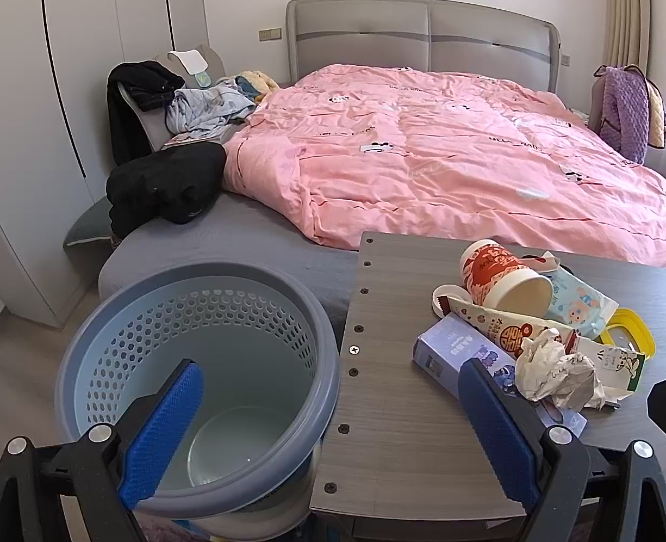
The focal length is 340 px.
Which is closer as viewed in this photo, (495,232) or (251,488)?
(251,488)

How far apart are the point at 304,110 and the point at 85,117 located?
1024 millimetres

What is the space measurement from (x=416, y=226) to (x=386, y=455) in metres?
0.45

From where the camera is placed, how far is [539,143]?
38.42 inches

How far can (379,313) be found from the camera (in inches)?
12.19

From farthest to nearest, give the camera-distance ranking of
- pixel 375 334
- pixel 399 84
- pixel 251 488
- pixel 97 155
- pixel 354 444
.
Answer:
pixel 399 84
pixel 97 155
pixel 375 334
pixel 354 444
pixel 251 488

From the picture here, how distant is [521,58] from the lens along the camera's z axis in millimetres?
1617

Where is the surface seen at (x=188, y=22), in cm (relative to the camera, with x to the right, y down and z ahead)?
(-99.9, -175.1, 170.0)

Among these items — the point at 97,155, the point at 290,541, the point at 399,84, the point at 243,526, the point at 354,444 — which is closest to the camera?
the point at 354,444

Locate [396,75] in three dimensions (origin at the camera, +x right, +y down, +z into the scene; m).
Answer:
(0.374, -1.151, 1.705)

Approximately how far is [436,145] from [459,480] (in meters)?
0.86

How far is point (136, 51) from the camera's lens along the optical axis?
131.7cm

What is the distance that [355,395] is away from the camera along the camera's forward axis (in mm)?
247

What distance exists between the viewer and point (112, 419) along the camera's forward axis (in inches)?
10.74

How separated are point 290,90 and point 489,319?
1.63 metres

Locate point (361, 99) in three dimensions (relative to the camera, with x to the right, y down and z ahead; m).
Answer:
(0.128, -0.761, 1.350)

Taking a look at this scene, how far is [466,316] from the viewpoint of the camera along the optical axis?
25.3cm

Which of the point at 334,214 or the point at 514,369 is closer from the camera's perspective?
the point at 514,369

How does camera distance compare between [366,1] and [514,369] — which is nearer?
[514,369]

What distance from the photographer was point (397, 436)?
0.717ft

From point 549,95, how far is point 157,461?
2.31m

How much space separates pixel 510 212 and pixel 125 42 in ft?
6.27

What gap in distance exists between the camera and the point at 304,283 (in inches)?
21.57
